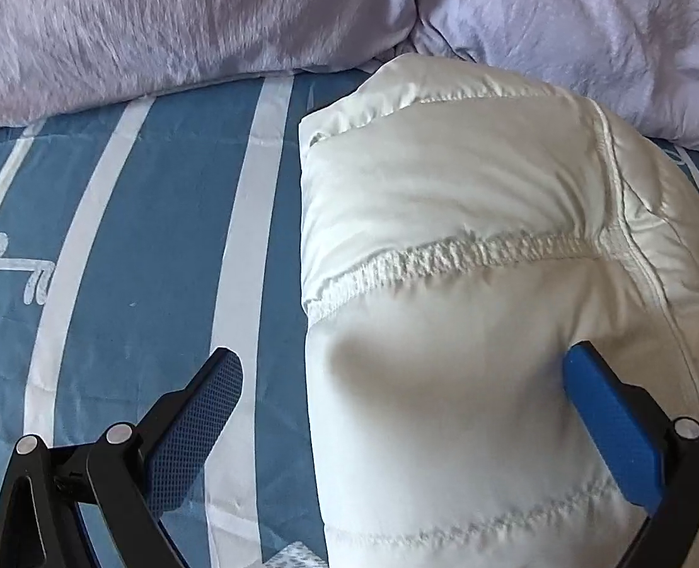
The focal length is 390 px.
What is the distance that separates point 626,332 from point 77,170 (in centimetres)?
36.6

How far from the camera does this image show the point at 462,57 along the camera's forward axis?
322 millimetres

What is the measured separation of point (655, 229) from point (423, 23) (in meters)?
0.291

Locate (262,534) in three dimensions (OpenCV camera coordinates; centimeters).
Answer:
(-4.8, 12.7, 16.4)

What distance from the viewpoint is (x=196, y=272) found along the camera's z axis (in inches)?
9.06

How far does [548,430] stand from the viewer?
0.301 ft

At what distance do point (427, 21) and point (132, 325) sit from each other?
1.133 feet

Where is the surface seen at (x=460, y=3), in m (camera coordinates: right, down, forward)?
(0.090, -0.244, 0.266)

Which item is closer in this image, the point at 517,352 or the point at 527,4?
the point at 517,352

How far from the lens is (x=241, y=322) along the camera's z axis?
0.719 ft

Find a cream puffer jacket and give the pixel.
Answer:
(469, 232)

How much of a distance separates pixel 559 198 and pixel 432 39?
272mm

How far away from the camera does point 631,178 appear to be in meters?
0.127

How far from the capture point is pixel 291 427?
7.66 inches

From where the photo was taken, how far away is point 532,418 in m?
0.093

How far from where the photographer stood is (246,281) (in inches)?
9.09
